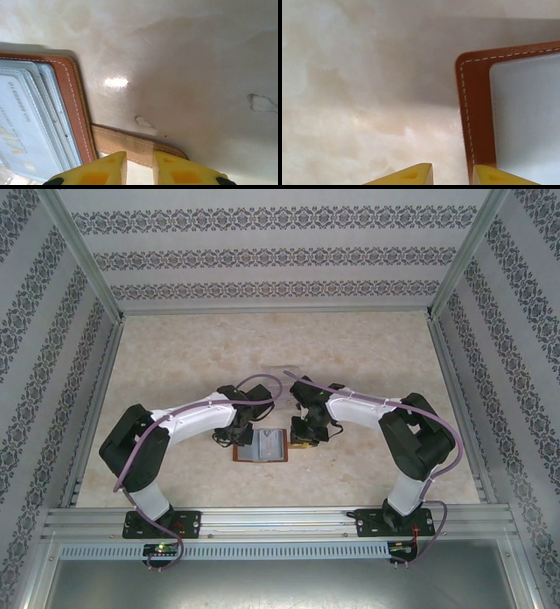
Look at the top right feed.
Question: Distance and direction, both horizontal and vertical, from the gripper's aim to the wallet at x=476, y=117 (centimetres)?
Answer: 1.0 cm right and 1.3 cm up

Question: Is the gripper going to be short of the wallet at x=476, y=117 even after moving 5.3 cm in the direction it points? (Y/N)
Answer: N

